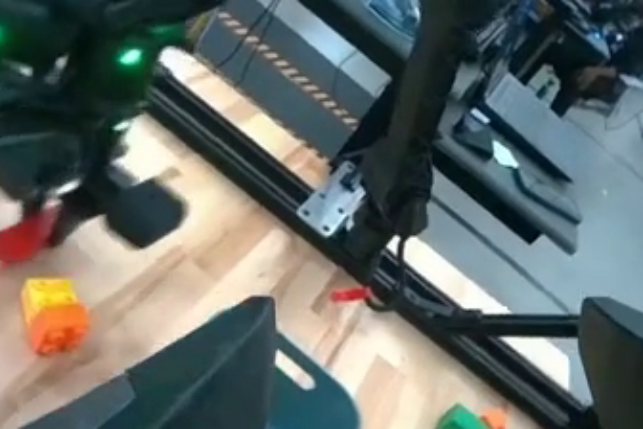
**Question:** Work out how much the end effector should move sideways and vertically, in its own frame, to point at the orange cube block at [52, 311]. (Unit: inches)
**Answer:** Left 9.7 inches, then down 6.5 inches

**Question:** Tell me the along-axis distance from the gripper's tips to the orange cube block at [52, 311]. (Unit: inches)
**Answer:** 11.9 inches

